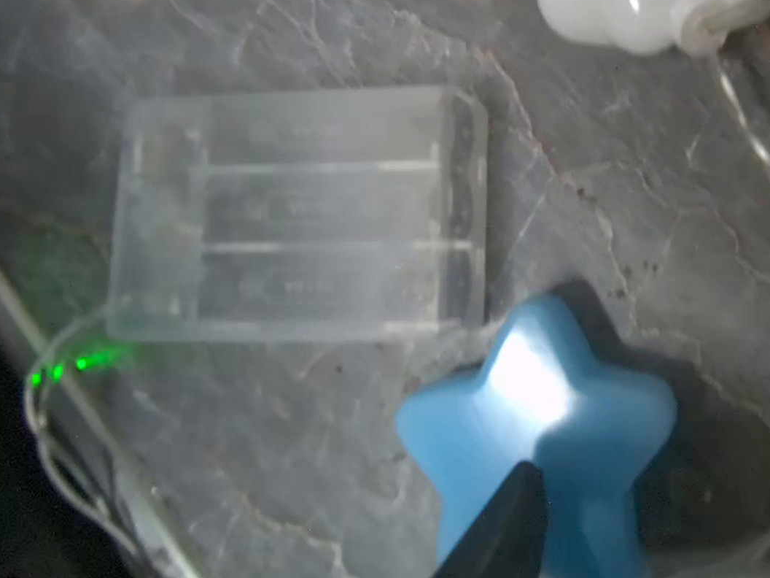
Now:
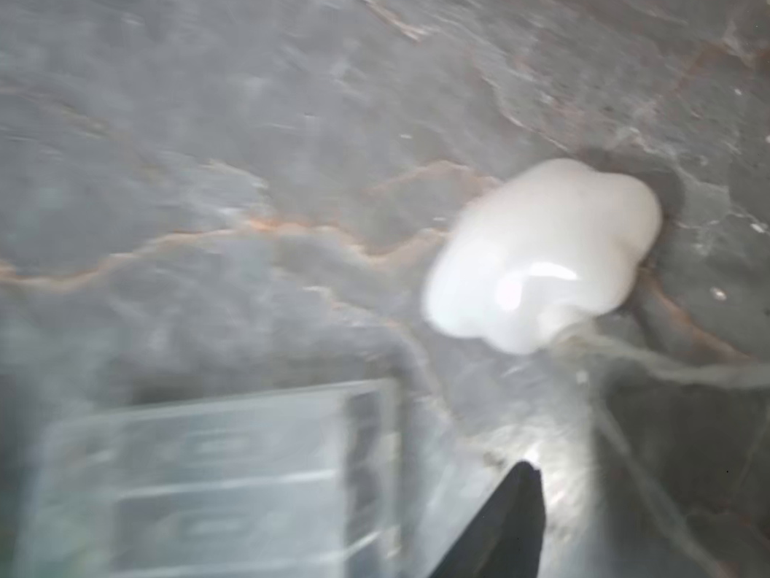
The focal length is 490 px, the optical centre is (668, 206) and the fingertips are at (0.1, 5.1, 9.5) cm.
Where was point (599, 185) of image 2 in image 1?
out of view
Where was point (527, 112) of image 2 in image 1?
out of view
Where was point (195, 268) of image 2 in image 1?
out of view
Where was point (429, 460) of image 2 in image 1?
[519, 192]
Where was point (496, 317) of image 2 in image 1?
[623, 5]
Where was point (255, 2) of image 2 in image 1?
out of view
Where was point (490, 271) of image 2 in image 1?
out of view
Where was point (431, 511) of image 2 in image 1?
[520, 240]
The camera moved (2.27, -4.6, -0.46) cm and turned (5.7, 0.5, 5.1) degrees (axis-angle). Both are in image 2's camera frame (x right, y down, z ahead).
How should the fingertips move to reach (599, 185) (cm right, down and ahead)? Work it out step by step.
Same point in image 1: out of view, so can't triangulate
Estimated depth ≈ 10.7 cm
Right of the camera = (x - centre x) · depth / focal length = (599 - 668) · 10.7 / 490 = -1.5 cm
Down from the camera = (y - centre y) · depth / focal length = (185 - 206) · 10.7 / 490 = -0.5 cm
Offset = (right, down, depth) - fingertips = (-1.5, -0.5, 10.7) - (0.1, 5.1, 9.5) = (-1.6, -5.6, 1.2) cm
If I closed now, would that point be between the fingertips? no
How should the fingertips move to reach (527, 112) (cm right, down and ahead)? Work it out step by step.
Same point in image 1: out of view, so can't triangulate
Estimated depth ≈ 13.1 cm
Right of the camera ≈ -3.8 cm
Down from the camera ≈ -2.3 cm
Offset = (right, down, depth) - fingertips = (-3.8, -2.3, 13.1) - (0.1, 5.1, 9.5) = (-3.9, -7.4, 3.6) cm
If I closed now, would that point be between the fingertips? no
